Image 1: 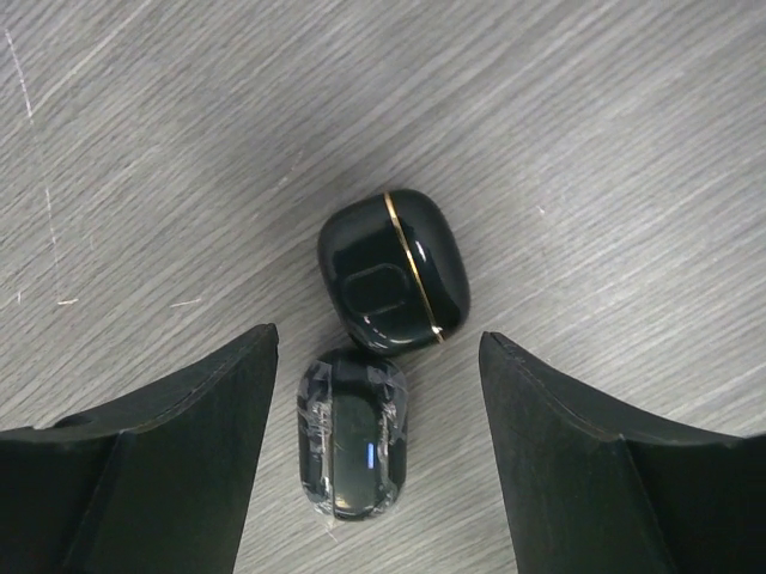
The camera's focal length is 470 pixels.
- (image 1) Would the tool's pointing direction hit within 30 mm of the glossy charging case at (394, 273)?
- Yes.
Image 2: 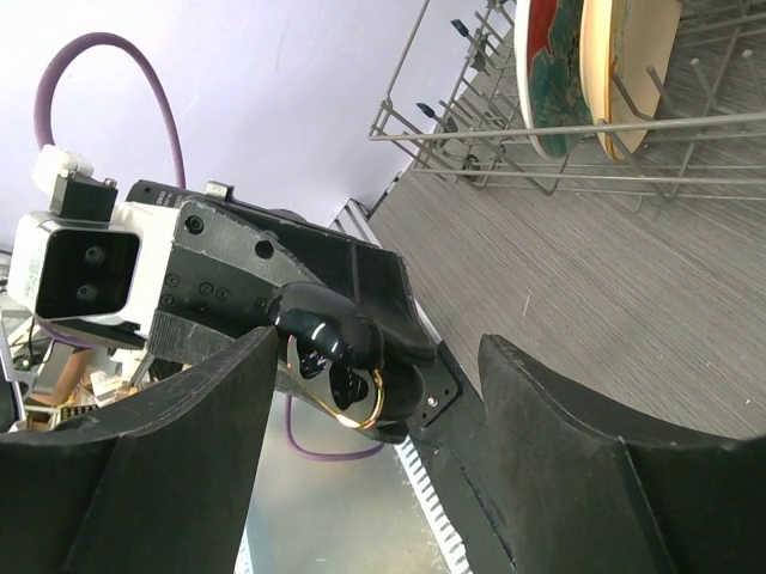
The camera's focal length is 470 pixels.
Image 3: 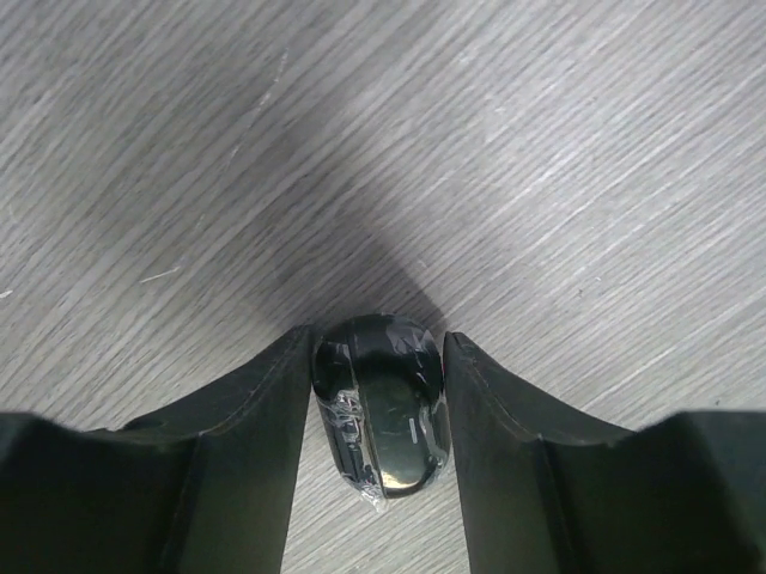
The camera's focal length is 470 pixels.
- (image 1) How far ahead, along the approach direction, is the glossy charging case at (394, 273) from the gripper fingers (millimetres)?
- 14 mm.
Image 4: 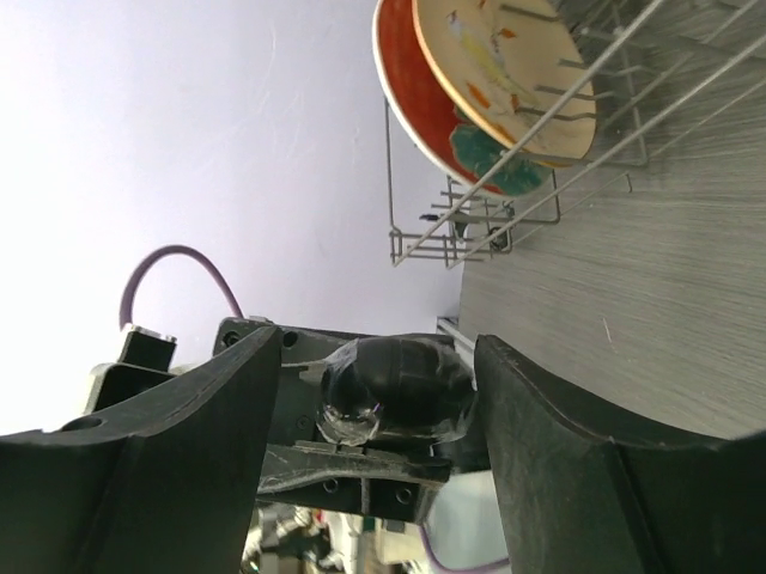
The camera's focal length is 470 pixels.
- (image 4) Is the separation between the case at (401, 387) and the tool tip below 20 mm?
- No.
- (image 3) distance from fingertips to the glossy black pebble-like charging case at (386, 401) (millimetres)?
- 21 mm.
